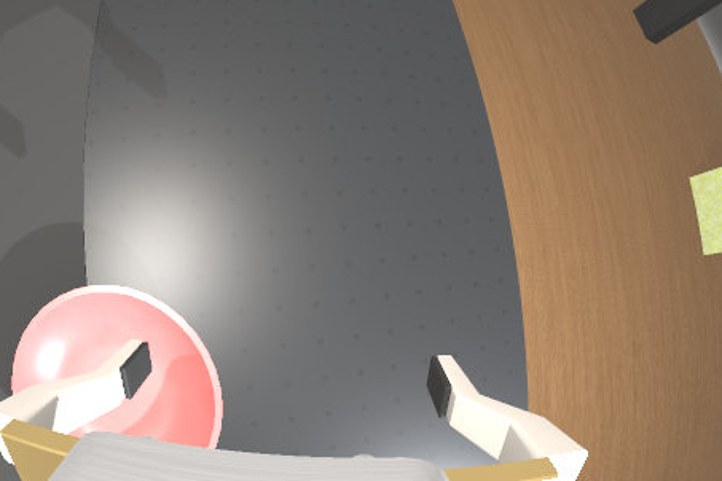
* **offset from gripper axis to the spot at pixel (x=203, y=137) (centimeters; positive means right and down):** (-5.1, -6.8)
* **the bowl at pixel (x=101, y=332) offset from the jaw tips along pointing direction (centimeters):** 4.8
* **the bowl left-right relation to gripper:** left
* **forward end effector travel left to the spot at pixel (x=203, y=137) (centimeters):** 10.0
